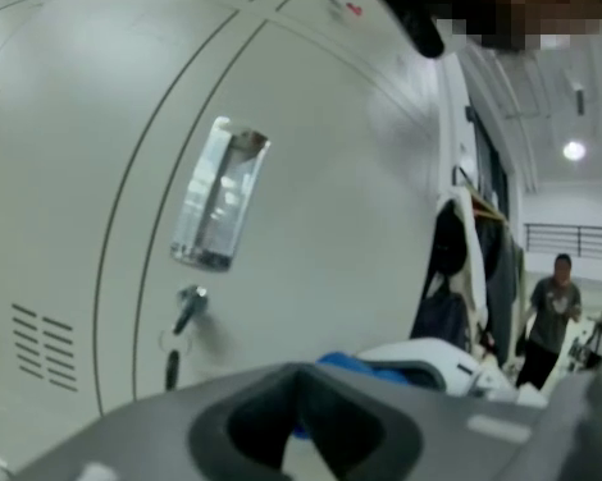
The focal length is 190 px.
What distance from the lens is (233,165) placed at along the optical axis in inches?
5.26

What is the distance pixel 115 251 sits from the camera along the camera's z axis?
0.319 ft

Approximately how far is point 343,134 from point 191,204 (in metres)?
0.15

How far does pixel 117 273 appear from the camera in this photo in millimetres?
97

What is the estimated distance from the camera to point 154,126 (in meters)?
0.11

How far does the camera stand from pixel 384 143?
203 millimetres

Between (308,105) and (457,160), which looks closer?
(308,105)

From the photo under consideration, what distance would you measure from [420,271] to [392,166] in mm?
135

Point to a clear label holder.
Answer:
(220, 191)

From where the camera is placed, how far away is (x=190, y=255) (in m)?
0.12

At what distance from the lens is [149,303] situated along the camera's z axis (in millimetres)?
105

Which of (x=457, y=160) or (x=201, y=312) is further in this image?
(x=457, y=160)

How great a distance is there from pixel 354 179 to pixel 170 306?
0.611 feet

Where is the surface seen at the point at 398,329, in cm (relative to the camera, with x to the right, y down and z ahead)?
(12.3, 10.7, 20.9)

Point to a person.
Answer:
(553,306)

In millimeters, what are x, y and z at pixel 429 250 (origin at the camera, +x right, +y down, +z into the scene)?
(174, 9, 236)

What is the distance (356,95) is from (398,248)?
0.583ft

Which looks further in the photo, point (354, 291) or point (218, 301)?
point (354, 291)

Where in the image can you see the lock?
[188, 311]

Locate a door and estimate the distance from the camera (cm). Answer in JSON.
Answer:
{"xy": [320, 134], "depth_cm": 16.6}

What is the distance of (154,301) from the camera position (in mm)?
107
